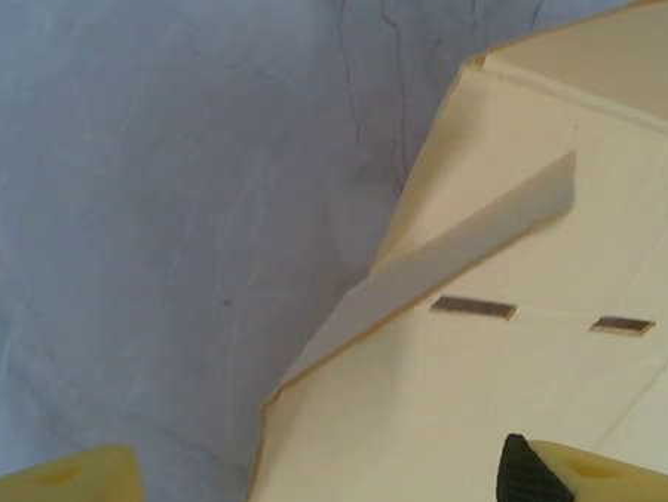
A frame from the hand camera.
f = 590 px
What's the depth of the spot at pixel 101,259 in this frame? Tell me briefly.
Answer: In this image, the depth of the spot at pixel 101,259 is roughly 5.4 in.
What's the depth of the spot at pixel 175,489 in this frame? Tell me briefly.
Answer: In this image, the depth of the spot at pixel 175,489 is roughly 7.0 in.
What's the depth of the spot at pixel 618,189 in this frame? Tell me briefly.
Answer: In this image, the depth of the spot at pixel 618,189 is roughly 4.4 in.
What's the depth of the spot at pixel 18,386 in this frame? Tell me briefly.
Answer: In this image, the depth of the spot at pixel 18,386 is roughly 6.1 in.
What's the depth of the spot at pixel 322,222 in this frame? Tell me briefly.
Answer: In this image, the depth of the spot at pixel 322,222 is roughly 5.3 in.
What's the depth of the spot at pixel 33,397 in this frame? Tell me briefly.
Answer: In this image, the depth of the spot at pixel 33,397 is roughly 6.2 in.
